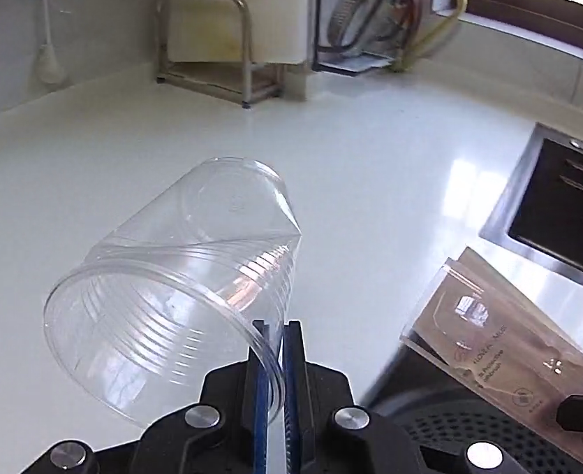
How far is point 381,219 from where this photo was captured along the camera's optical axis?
0.389 meters

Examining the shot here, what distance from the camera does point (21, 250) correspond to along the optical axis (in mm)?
323

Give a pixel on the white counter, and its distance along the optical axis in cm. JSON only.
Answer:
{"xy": [65, 205], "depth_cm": 38.2}

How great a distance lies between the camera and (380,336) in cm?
27.9

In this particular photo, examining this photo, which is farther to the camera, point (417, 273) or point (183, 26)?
point (183, 26)

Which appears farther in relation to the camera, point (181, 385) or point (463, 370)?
point (463, 370)

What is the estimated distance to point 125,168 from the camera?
442 millimetres

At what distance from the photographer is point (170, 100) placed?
621 mm

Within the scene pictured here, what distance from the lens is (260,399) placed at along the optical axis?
0.088m

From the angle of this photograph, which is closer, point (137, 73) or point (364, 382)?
point (364, 382)

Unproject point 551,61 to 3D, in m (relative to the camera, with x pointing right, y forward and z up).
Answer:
(0.485, 0.636, 0.317)

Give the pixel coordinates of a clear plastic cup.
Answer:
[176, 288]

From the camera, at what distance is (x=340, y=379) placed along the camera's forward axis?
0.307ft

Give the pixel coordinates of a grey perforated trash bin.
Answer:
(498, 440)

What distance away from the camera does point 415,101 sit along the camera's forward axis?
2.200ft

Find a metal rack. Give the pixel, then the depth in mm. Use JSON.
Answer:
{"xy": [216, 47], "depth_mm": 582}

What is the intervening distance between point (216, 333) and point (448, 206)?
0.315 m

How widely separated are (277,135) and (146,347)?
0.406m

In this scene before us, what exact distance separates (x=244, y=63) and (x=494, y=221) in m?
0.384

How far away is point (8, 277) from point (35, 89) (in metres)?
0.374

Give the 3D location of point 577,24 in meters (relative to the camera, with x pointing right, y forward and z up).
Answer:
(0.602, 0.665, 0.434)
